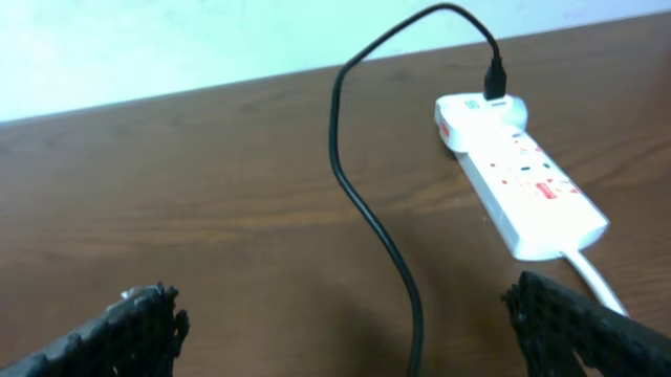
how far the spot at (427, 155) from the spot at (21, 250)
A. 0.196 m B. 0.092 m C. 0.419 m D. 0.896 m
C
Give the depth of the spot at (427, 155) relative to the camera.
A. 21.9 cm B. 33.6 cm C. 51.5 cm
B
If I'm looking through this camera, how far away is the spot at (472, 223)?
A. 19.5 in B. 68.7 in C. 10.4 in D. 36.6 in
C
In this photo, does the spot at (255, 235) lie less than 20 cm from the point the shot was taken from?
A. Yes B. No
B
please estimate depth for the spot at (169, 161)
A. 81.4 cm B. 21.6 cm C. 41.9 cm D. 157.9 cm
C
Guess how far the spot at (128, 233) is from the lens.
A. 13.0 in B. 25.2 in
A
